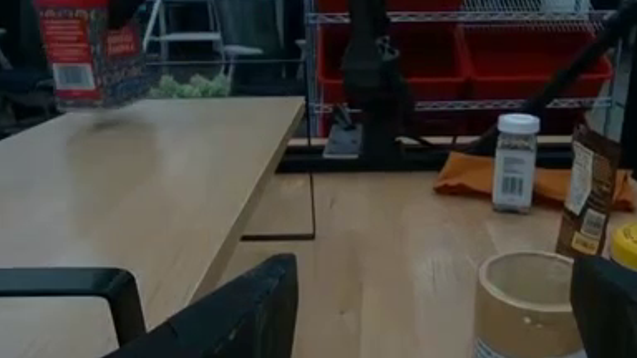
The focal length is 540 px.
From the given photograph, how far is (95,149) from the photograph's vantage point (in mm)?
369

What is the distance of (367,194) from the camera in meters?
0.671

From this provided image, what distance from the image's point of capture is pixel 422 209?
615mm

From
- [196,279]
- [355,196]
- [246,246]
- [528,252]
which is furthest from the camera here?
[355,196]

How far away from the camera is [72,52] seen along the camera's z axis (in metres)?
0.393

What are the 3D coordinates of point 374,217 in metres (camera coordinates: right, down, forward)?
(0.064, 0.044, 0.603)

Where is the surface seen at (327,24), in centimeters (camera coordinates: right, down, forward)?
(3.9, -56.6, 198.2)

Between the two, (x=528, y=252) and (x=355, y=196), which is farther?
(x=355, y=196)

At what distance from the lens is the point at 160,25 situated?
5019mm

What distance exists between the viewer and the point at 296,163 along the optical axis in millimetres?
769

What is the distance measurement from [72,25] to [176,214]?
20.6 centimetres

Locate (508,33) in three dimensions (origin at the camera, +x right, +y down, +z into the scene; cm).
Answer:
(77.0, -59.0, 210.4)

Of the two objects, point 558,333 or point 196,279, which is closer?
point 196,279

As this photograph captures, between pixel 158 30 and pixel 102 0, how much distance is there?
16.264 feet

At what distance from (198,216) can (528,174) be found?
1.433ft

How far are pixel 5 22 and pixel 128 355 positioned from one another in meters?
4.396

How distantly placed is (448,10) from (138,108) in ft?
5.658

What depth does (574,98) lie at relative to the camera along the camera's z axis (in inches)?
79.05

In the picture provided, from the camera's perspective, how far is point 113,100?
42.4cm

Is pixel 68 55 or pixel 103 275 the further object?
pixel 68 55

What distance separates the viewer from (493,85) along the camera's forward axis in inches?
78.11

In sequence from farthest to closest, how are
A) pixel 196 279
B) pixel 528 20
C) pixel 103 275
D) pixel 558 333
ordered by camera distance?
pixel 528 20, pixel 558 333, pixel 196 279, pixel 103 275

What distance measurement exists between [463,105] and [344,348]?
175.9 cm
